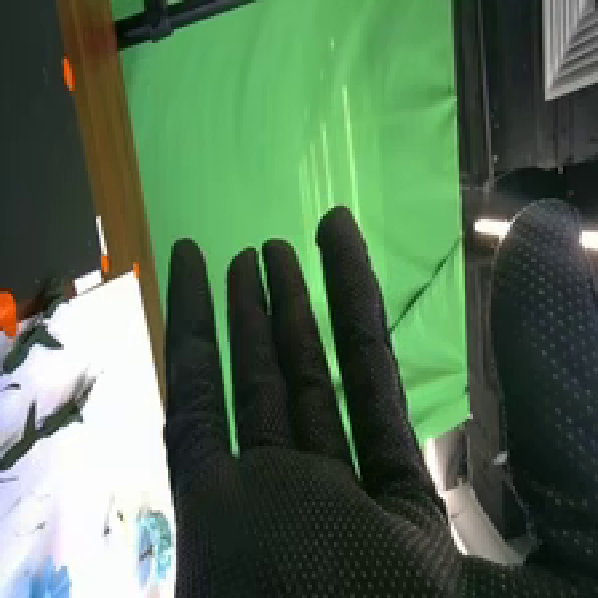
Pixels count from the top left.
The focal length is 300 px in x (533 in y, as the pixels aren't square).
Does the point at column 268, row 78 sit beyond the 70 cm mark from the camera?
yes

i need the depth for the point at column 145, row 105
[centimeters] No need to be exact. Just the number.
114

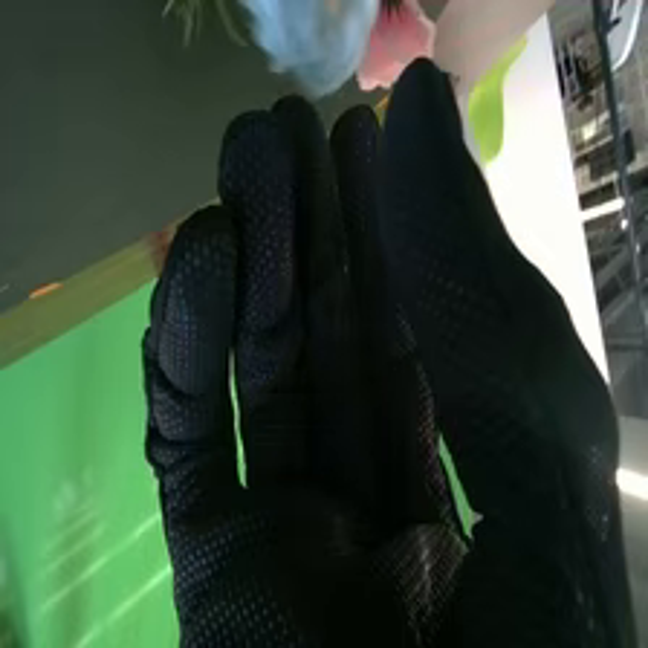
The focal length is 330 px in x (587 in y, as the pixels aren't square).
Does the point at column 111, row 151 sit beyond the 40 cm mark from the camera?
no

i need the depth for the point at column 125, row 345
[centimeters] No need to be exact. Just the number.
109

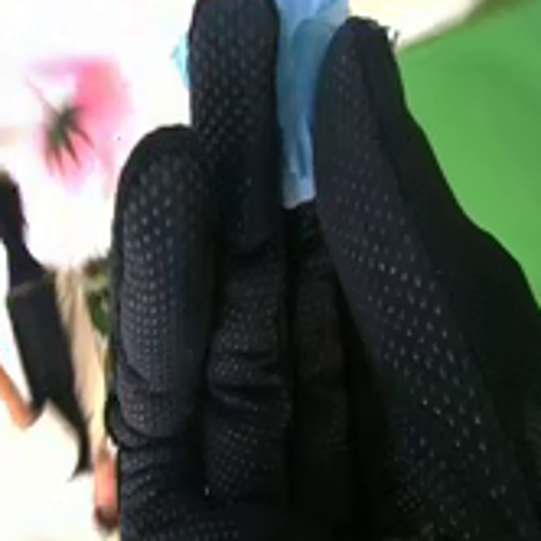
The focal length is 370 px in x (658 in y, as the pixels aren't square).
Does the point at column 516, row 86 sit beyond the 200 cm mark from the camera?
no

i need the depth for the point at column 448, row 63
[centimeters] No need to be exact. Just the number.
103

